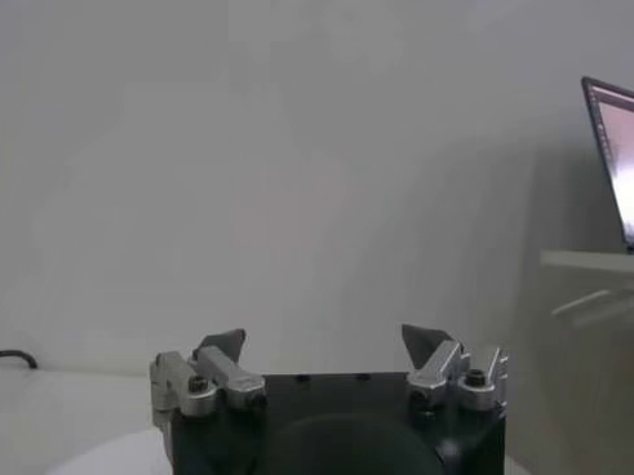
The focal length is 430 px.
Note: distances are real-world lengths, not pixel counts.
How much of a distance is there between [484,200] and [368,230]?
18.1 cm

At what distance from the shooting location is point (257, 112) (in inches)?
21.31

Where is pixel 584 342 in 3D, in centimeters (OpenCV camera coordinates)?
(41.6, 16.4, 65.8)

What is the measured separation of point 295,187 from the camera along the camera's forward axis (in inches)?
21.84

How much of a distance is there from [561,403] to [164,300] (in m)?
0.607

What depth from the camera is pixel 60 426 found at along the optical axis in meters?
0.366

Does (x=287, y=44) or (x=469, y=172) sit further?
(x=469, y=172)

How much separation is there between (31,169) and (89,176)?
0.064m

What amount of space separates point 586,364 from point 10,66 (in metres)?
0.887

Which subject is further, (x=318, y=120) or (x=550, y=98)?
(x=550, y=98)

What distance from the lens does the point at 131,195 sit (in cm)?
51.4

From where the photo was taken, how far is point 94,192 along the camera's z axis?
0.506 metres

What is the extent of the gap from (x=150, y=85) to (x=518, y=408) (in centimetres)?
68.2

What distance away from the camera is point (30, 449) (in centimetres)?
32.6

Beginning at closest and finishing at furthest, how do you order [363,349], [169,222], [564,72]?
[169,222] → [363,349] → [564,72]

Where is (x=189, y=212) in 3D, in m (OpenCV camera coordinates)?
(-0.159, -0.031, 0.528)

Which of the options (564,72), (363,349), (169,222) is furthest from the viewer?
(564,72)

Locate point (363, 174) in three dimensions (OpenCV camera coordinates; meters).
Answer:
(0.062, -0.084, 0.573)

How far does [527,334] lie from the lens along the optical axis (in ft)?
2.083

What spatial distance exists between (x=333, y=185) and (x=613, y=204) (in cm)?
34.0

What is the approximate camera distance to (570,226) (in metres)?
0.648

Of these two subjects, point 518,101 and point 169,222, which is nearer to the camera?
point 169,222

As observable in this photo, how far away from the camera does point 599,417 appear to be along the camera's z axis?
668 mm
